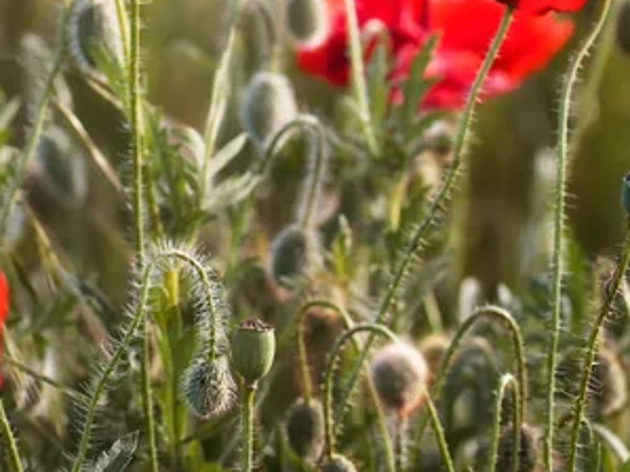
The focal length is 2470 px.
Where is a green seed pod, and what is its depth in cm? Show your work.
Position in the image: (266, 106)
Endpoints: (258, 144), (274, 74)
Apparent size = sqrt((274 - 258)^2 + (144 - 74)^2) = 72 px
True size ≈ 2.0 cm
Distance = focal length * true size / apparent size = 2470 * 2.0 / 72 = 68.6 cm
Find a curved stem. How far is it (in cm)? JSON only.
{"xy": [559, 256], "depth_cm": 58.7}
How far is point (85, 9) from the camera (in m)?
0.660
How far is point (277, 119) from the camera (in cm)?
68.5
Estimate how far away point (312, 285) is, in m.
0.662
